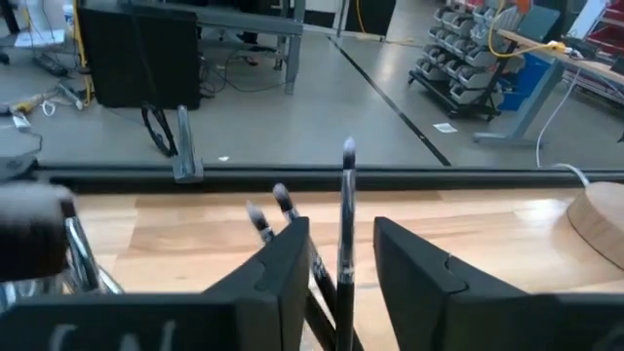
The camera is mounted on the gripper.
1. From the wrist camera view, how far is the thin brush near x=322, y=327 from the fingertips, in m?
~0.040 m
